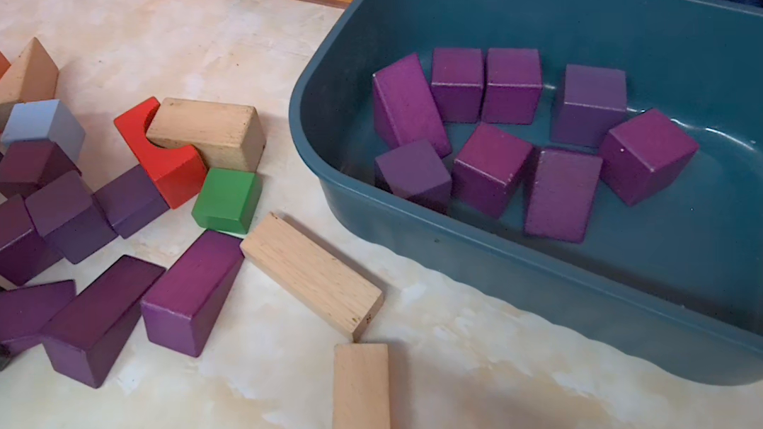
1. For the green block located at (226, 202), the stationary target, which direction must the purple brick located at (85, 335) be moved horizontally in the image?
Right
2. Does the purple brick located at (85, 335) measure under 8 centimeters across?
Yes
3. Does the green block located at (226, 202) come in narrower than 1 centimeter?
No
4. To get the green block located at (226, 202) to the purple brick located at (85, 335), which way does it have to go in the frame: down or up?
Down
